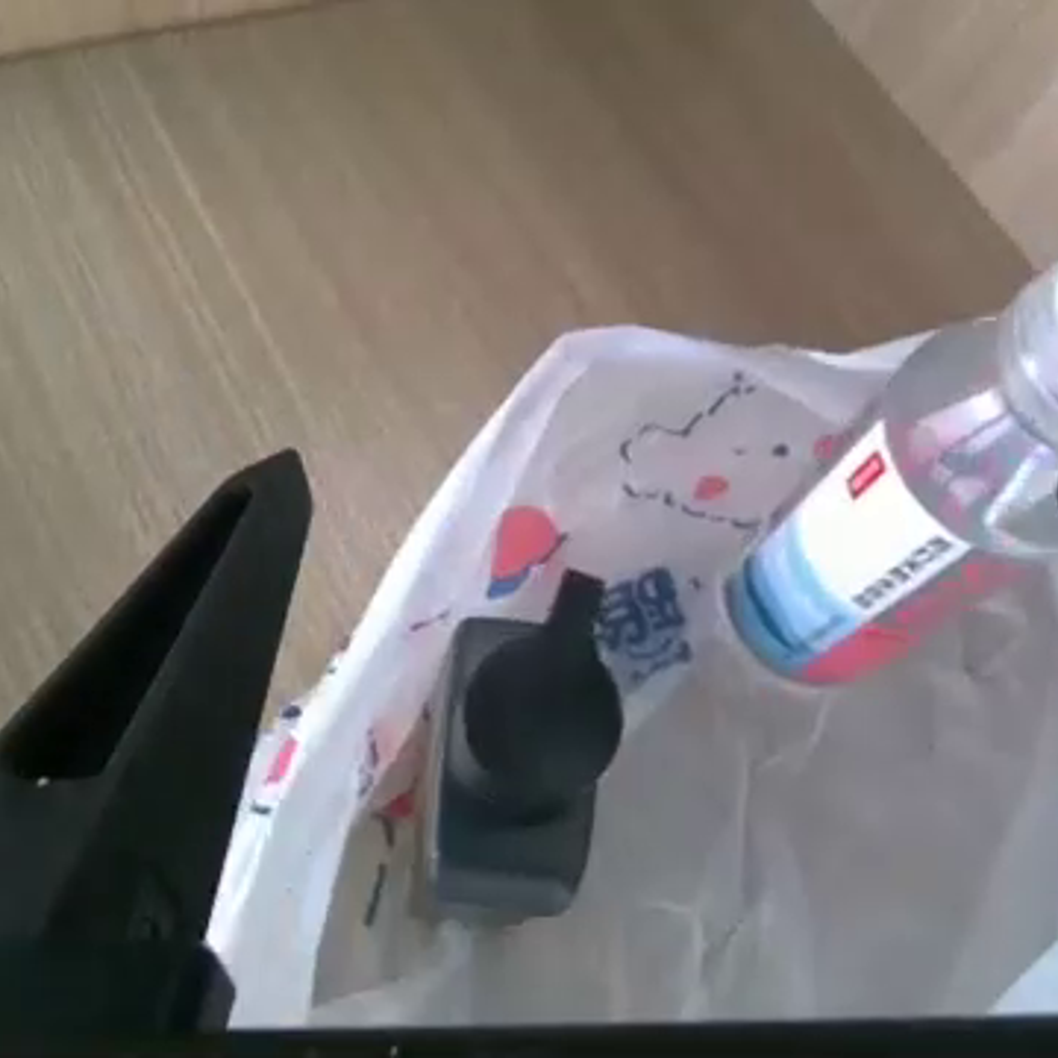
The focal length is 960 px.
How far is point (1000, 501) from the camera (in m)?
0.188
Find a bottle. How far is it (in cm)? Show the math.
Location: (918, 524)
Opposite edges: (888, 386), (1056, 551)
Size in pixels = sqrt((1056 - 888)^2 + (551 - 386)^2) = 235 px
Real size: about 4.8 cm
Depth = focal length * real size / size in pixels = 960 * 4.8 / 235 = 19.6 cm
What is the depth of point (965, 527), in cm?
19.7
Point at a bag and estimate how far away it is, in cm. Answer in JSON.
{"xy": [897, 841], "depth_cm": 30.7}
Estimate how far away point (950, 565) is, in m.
0.207
